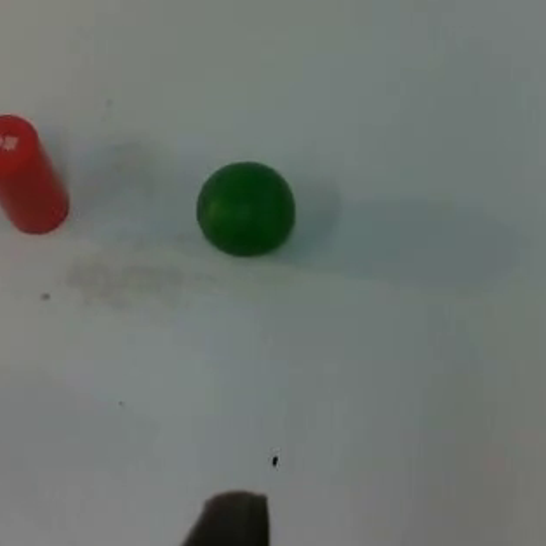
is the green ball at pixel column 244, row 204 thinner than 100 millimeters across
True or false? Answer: true
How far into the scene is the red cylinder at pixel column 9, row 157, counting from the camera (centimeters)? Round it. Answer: 45 centimeters
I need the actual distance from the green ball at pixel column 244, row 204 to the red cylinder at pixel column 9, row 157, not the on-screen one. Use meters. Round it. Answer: 0.10 meters
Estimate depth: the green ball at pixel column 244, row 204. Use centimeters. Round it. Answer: 46 centimeters
